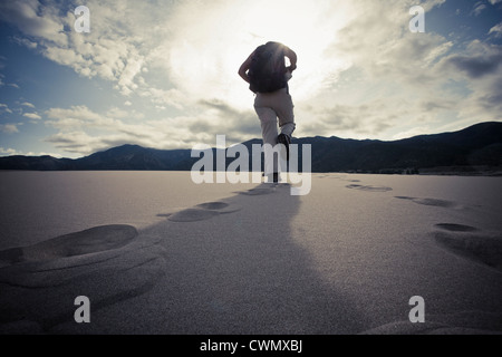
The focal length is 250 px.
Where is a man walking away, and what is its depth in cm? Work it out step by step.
Pixel: (272, 96)
Edge pixels: (268, 42), (278, 181)
Span in the image = √((278 - 268)² + (181 - 42)²) = 139 px
Physical span ≈ 146.9 cm
Depth = focal length · physical span / span in the image = 250 · 146.9 / 139 = 264.2 cm
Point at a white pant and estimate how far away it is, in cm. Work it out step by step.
Pixel: (270, 121)
Edge pixels: (271, 173), (276, 92)
Span in the image = √((276 - 271)² + (173 - 92)²) = 81 px
Physical span ≈ 89.8 cm
Depth = focal length · physical span / span in the image = 250 · 89.8 / 81 = 277.2 cm
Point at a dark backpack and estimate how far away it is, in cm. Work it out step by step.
Pixel: (268, 68)
Edge pixels: (262, 92), (272, 42)
Span in the image = √((272 - 262)² + (92 - 42)²) = 51 px
Physical span ≈ 52.0 cm
Depth = focal length · physical span / span in the image = 250 · 52.0 / 51 = 254.9 cm
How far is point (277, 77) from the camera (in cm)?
259.3
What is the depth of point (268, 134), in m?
2.77
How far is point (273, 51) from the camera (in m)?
2.57
